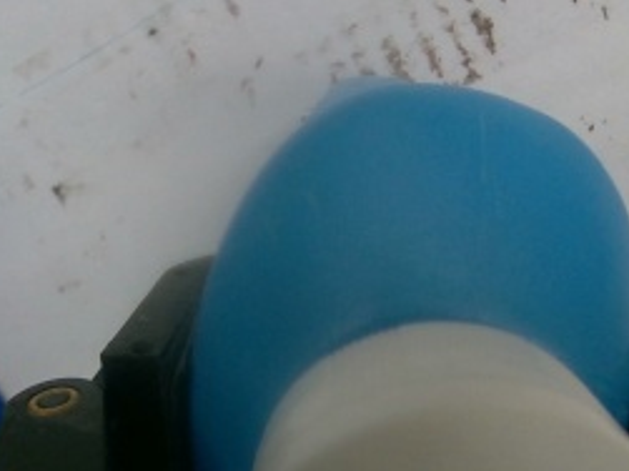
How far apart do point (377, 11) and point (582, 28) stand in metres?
0.076

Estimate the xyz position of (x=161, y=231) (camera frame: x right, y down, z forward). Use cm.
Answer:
(-6.4, -0.1, 23.0)

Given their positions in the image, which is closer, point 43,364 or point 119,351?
point 119,351

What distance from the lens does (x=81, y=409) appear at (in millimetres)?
68

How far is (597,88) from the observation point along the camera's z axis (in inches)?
8.16

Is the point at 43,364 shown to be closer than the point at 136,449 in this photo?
No

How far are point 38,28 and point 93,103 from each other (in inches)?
1.33

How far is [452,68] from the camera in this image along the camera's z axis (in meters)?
0.209

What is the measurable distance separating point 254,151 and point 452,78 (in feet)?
0.268

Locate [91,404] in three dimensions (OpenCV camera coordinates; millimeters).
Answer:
(-29, 22, 69)

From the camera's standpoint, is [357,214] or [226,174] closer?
[357,214]

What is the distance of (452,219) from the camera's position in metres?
0.072

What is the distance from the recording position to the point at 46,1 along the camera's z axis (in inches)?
8.29

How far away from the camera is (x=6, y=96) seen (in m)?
0.220

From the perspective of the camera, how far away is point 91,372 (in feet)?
0.807

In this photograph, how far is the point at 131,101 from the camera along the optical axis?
218 mm

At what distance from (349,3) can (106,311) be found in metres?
0.163

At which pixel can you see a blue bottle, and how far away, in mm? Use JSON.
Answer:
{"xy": [427, 281], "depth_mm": 69}
